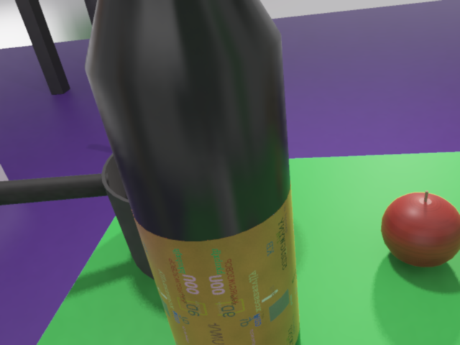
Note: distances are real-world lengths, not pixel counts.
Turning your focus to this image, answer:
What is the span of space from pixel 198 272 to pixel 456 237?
231 mm

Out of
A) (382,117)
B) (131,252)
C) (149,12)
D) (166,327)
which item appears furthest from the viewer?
(382,117)

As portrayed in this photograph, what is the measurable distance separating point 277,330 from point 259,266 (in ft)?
0.188

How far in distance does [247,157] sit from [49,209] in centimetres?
176.3

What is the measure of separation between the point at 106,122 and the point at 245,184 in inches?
2.58

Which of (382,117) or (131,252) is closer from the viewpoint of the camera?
(131,252)

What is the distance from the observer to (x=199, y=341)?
0.741 ft

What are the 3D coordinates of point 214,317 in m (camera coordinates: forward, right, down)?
(0.210, -0.008, 0.077)

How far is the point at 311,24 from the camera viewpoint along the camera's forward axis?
3.969 metres

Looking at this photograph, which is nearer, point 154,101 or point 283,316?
point 154,101

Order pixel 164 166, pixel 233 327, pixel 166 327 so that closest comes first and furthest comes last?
pixel 164 166
pixel 233 327
pixel 166 327

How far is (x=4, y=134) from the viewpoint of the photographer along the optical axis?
2551mm

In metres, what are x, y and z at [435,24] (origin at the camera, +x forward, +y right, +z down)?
(3.371, 1.754, -1.258)

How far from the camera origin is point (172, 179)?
16.5 centimetres

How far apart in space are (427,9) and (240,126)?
14.610 ft

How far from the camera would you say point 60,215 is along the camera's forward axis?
1.676 meters

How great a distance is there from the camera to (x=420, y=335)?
295 mm

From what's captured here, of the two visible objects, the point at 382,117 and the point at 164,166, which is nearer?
the point at 164,166

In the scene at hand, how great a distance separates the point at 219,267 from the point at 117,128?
0.265ft

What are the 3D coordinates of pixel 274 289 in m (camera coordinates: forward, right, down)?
(0.215, 0.024, 0.063)

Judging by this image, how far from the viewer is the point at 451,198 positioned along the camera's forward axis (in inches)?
16.60

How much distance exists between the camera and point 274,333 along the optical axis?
0.231 m

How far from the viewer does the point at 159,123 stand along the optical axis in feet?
0.498
